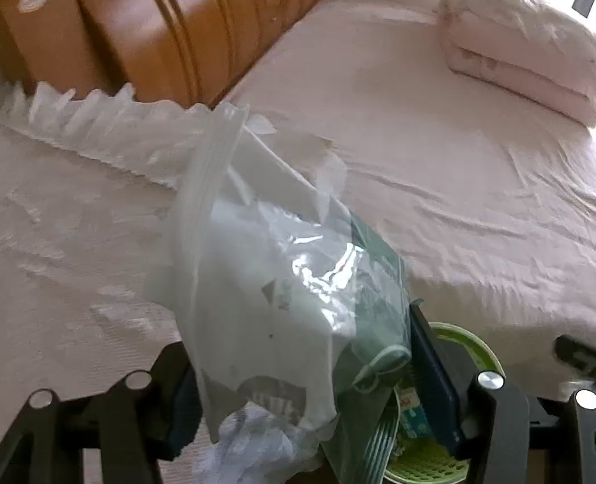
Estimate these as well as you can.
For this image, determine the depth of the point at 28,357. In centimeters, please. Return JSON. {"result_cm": 20.1}
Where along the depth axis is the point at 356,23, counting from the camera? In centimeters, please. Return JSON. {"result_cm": 114.9}
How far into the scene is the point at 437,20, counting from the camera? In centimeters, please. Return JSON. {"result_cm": 124.4}
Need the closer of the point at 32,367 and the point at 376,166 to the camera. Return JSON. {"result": "point at 32,367"}
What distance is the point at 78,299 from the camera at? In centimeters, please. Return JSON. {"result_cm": 23.0}
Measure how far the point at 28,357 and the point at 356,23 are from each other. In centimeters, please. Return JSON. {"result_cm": 139.7}
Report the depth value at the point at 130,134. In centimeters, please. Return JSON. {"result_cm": 31.7}
